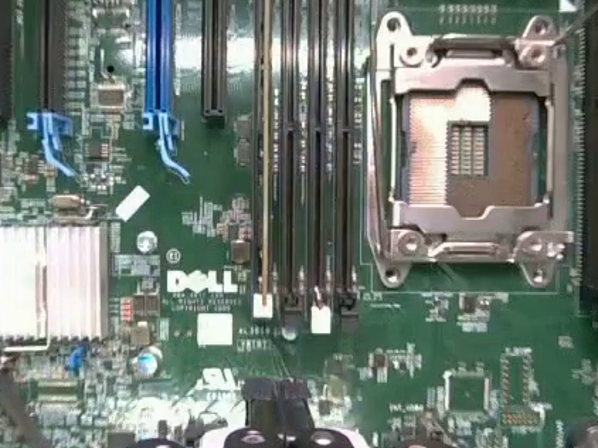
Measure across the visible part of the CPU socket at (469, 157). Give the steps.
Real size ≈ 8.4 cm
Opposite edges: (469, 36), (469, 261)
Size in pixels = 261 - 36 = 225 px
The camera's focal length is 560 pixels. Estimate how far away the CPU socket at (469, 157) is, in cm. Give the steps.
Depth = focal length × real size / size in pixels = 560 × 8.4 / 225 = 20.9 cm
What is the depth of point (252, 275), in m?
0.21
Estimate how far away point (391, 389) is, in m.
0.21
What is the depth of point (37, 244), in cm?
20.5
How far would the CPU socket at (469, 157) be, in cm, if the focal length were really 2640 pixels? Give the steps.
Depth = focal length × real size / size in pixels = 2640 × 8.4 / 225 = 98.6 cm
